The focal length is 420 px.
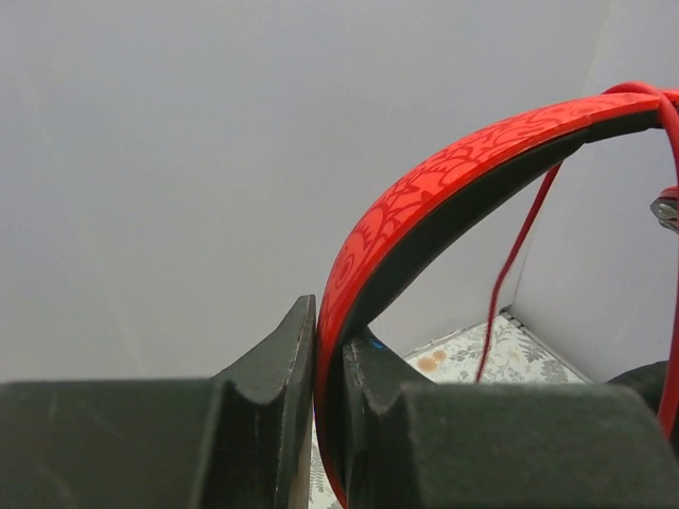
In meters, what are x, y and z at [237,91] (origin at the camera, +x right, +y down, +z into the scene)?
(-0.111, -0.197, 0.489)

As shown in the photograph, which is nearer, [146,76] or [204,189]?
[146,76]

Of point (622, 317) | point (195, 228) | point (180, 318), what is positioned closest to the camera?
point (195, 228)

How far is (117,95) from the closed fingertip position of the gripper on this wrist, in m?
0.412

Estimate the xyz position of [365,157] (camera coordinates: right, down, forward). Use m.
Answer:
(0.051, -0.150, 0.620)

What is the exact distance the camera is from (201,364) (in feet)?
2.210

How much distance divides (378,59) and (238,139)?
214mm

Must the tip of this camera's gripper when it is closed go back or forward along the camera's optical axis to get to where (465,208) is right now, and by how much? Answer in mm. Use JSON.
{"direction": "back", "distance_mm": 50}

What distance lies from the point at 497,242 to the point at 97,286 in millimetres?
740

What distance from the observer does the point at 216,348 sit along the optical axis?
2.203ft

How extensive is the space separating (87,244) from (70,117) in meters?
0.150

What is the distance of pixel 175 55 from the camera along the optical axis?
0.443 m

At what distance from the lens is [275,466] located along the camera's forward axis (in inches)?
2.37

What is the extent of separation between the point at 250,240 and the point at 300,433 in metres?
0.528

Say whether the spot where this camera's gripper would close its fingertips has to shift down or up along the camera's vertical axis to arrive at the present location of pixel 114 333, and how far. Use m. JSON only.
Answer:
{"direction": "down", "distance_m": 0.086}

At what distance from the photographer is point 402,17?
0.532 metres

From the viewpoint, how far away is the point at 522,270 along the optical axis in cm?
98.1

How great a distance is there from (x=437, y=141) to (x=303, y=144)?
0.766 feet

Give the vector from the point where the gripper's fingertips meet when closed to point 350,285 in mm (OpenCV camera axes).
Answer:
(6, -11, -48)

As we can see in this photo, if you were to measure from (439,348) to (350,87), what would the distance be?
60.9cm

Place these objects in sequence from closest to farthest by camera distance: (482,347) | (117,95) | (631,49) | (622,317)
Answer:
(117,95)
(631,49)
(622,317)
(482,347)

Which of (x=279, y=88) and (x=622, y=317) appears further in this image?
(x=622, y=317)

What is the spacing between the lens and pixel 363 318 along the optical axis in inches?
4.19

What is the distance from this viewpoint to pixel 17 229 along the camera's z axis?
1.493 ft

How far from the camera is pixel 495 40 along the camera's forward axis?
618mm

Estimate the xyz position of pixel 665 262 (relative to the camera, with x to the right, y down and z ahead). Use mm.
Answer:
(567, 7, 696)
